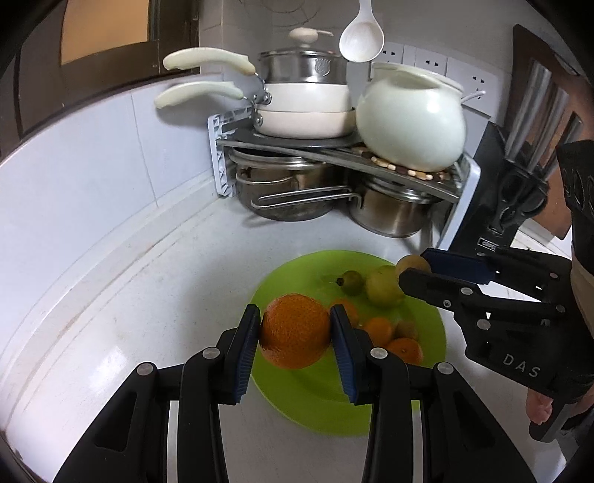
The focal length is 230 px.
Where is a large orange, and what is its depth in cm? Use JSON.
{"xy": [295, 334], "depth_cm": 9.9}
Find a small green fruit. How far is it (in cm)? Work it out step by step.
Position in the image: (351, 282)
Edge pixels: (342, 291), (361, 275)
Size in the image = √((361 - 342)² + (291 - 275)²) = 25 px
True size ≈ 2.8 cm
Depth = focal length × true size / size in the image = 230 × 2.8 / 25 = 25.8 cm
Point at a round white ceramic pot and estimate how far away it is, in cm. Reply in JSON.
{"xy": [412, 126], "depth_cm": 19.9}
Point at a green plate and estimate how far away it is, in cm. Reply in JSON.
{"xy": [297, 412], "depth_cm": 15.7}
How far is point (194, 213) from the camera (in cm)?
38.8
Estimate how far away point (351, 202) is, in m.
0.369
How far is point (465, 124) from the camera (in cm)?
19.4
